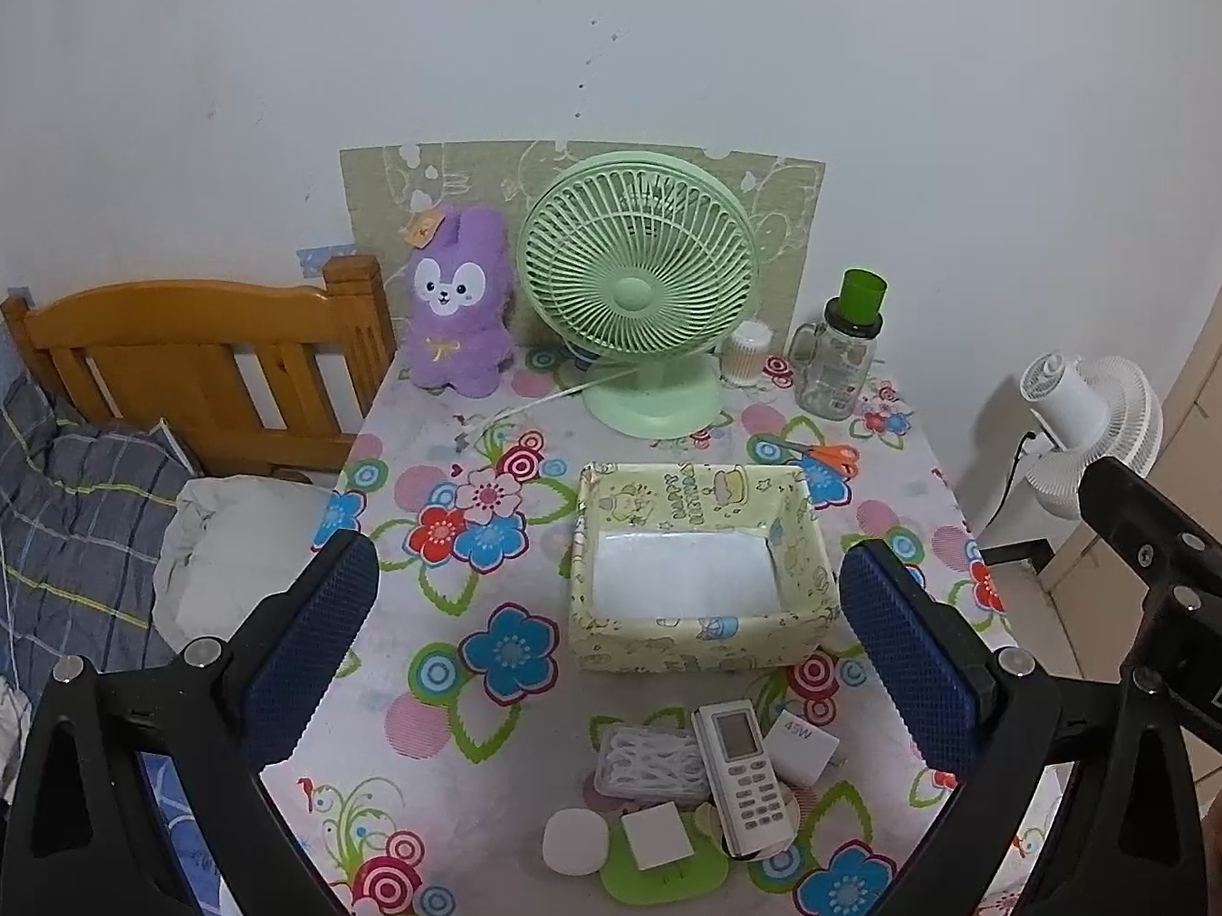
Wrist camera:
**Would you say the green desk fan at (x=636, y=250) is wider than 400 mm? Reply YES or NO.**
NO

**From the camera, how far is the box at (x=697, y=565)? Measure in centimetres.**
49.1 cm

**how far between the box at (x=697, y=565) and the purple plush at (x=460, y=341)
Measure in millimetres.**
367 mm

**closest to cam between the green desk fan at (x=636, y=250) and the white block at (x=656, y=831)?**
the white block

